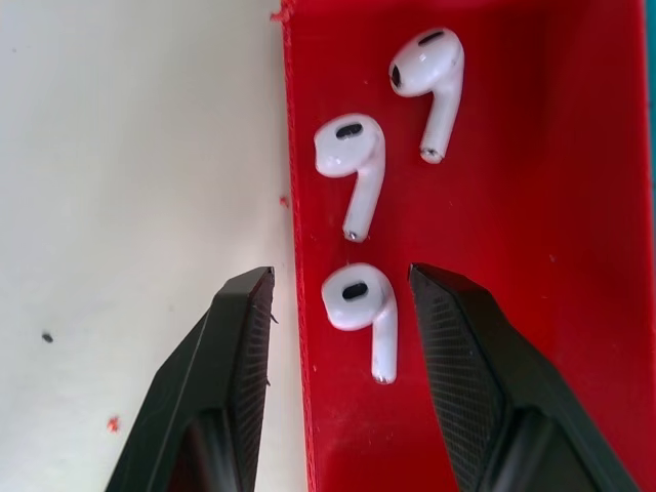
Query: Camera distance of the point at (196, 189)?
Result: 12.0 centimetres.
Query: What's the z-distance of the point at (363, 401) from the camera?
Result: 11.8 centimetres.
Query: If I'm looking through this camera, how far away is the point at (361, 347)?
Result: 11.8 centimetres.
